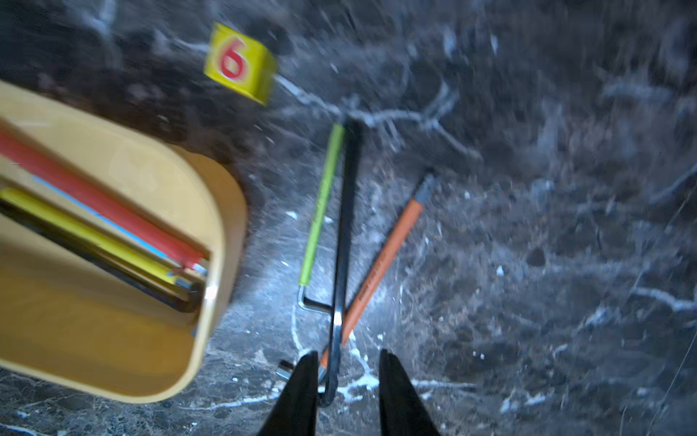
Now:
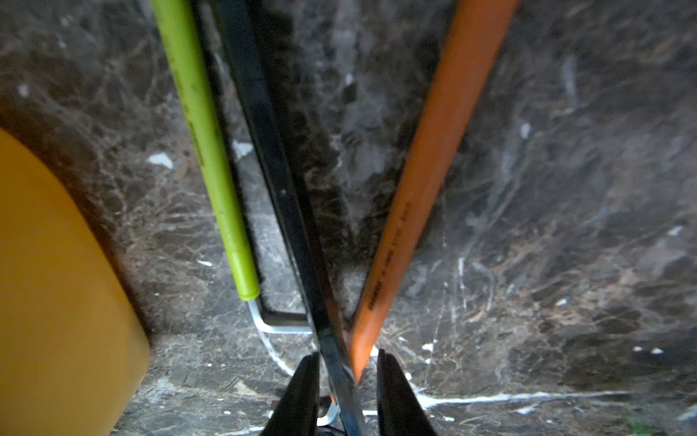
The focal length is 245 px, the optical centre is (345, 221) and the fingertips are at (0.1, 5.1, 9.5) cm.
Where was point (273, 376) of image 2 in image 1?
[285, 347]
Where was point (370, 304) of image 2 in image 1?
[358, 302]
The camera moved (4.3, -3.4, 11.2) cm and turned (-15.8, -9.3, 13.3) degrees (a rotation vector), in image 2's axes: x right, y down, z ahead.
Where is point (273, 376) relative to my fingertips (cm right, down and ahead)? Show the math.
Match in image 1: (285, 347)
Lens distortion: small
With the camera's turn undone = (285, 347) rotated by (15.8, 9.3, -13.3) degrees = (349, 274)
Disparity in y = 274 - 376 = -102 px
Pixels from centre = 274 - 221 = 53 px
Depth = (focal length * move down - pixels from centre * move ahead) / disparity = (245 * (-3.4) - 53 * 11.2) / (-102) = (-833 - 593.6) / (-102) = -1426.6 / (-102) = 14.0 cm
Right of the camera ≈ -4.1 cm
Down from the camera ≈ 8.2 cm
From the fingertips = (right, down, depth) - fingertips = (-4.1, 8.2, 14.0) - (0.1, 5.1, 9.5) = (-4.2, 3.1, 4.5) cm
Between the fingers? no
